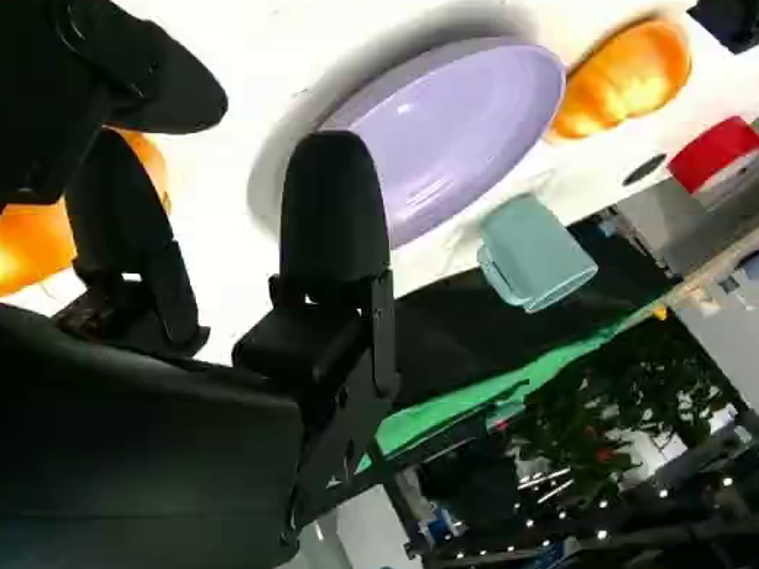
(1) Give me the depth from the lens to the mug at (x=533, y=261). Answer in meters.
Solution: Depth: 0.527 m.
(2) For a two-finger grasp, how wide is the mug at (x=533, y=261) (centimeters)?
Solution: Roughly 8.5 cm.
